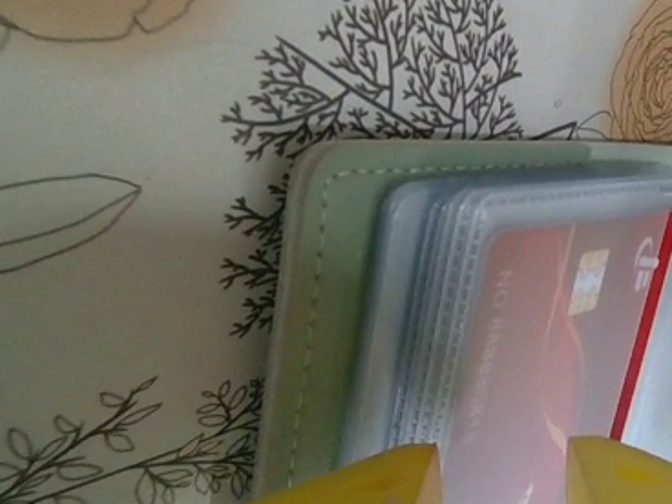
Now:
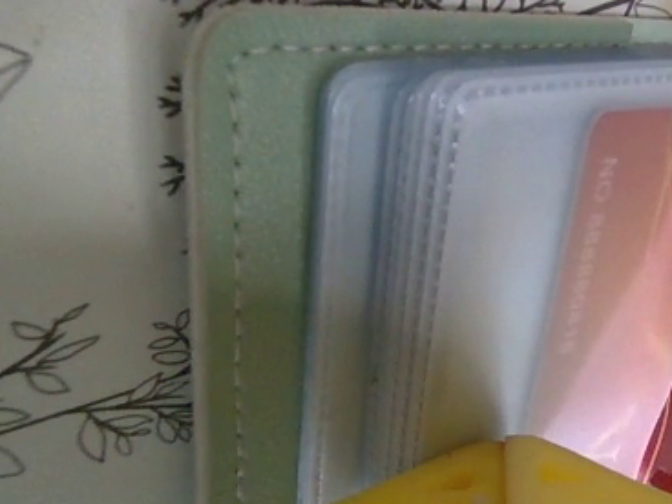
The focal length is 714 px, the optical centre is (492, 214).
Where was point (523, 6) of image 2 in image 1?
[492, 134]
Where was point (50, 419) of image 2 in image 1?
[117, 473]
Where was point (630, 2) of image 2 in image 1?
[573, 127]
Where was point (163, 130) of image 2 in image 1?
[226, 238]
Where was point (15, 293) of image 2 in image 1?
[106, 369]
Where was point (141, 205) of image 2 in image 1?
[204, 297]
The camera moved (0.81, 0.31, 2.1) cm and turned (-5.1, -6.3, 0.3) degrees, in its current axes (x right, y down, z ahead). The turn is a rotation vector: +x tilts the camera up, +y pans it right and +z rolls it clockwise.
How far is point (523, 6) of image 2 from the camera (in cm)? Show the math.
Same point in image 1: (492, 134)
Lens distortion: small
Without the rotation = (492, 134) rotated by (5.1, 6.3, -0.3) degrees = (571, 68)
Shift in y = 68 - 6 = 62 px
Pixels from centre = 68 - 214 = -146 px
Depth = (focal length * move down - pixels from centre * move ahead) / shift = (714 * 0.31 - (-146) * 2.1) / 62 = (221.34 - (-306.6)) / 62 = 527.94 / 62 = 8.5 cm
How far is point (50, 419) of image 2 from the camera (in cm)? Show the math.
Same point in image 1: (117, 473)
Lens distortion: small
Without the rotation = (117, 473) rotated by (5.1, 6.3, -0.3) degrees = (222, 394)
Shift in x = 222 - 50 = 172 px
Pixels from centre = 222 - 492 = -270 px
Depth = (focal length * move right - pixels from centre * move ahead) / shift = (714 * 0.81 - (-270) * 2.1) / 172 = (578.34 - (-567)) / 172 = 1145.34 / 172 = 6.7 cm
